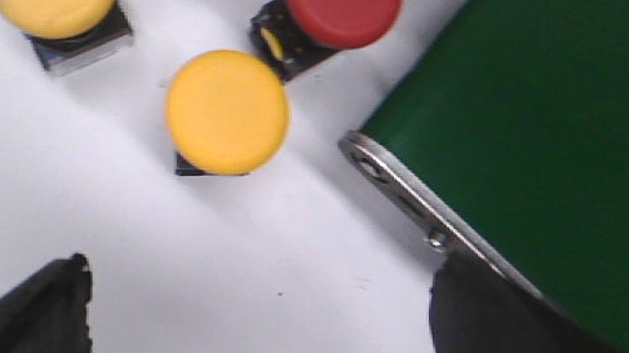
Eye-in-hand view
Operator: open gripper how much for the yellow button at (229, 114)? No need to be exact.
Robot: About 4 cm
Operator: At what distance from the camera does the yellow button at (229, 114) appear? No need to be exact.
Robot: About 19 cm
